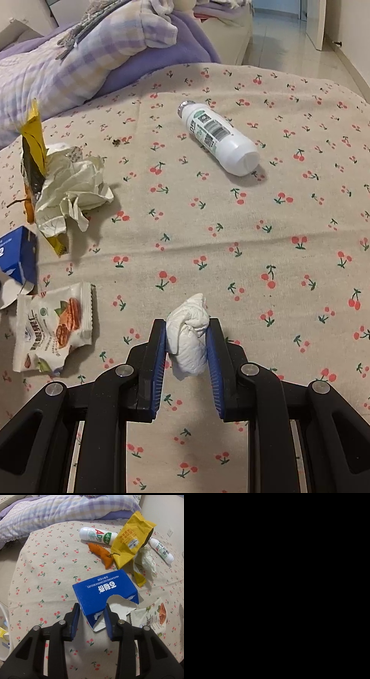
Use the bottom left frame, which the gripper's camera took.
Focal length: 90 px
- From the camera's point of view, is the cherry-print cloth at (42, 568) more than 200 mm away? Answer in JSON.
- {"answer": false}
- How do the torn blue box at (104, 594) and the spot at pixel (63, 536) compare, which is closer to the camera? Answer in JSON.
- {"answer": "torn blue box at (104, 594)"}
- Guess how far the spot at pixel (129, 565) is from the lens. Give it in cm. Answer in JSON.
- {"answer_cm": 18.3}
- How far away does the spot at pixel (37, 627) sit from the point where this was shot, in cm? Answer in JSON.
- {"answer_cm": 6.5}
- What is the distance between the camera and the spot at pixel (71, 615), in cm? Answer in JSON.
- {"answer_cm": 9.0}
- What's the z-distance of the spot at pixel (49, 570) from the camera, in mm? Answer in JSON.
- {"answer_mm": 163}
